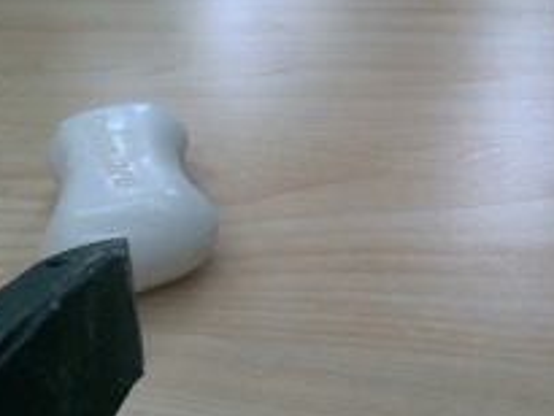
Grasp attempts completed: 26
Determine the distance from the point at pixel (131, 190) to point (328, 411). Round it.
Going straight from the point at pixel (131, 190) to point (328, 411) covers 9 cm.
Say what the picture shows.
The picture shows a smooth white object on a light wood-grain surface, with a dark gripper finger in front of part of it.
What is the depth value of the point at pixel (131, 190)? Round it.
The distance between the camera and the point at pixel (131, 190) comes out to 19 cm.
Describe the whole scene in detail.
A glossy white object with a narrowed middle and a rounded, wider end lies on a light wood-grain surface, with faint raised or engraved lettering on it. A dark gripper finger reaches in from the lower left and overlaps part of the object. Pale reflections of light show on the surface toward the top and right.
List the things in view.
A glossy white object, a dark gripper finger and a light wood-grain surface.
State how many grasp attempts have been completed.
26 grasp attempts have been completed.
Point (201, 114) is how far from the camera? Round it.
From the viewpoint of this photo, point (201, 114) is 29 cm away.
